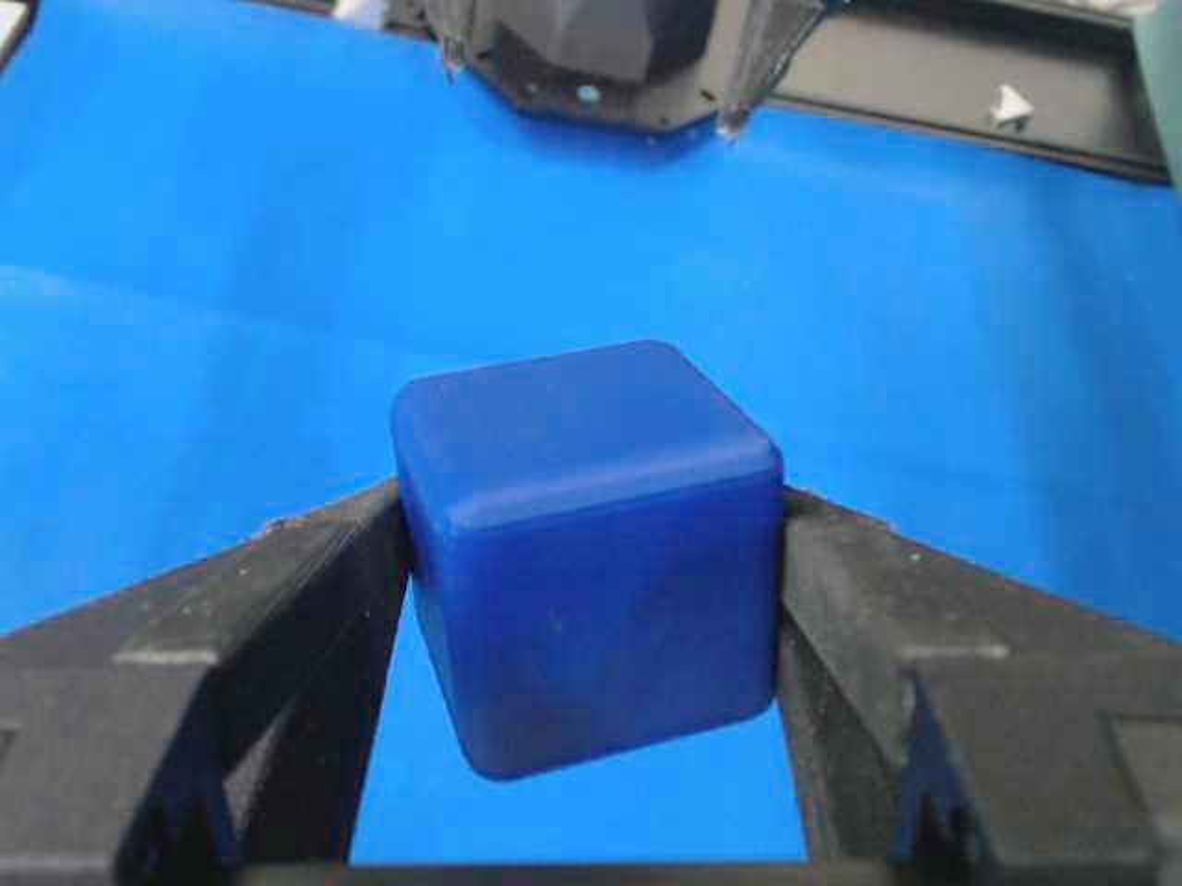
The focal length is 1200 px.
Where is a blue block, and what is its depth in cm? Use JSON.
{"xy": [586, 547], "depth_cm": 13.3}
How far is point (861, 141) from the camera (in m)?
0.67
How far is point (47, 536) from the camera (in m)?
0.46
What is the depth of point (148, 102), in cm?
60.2
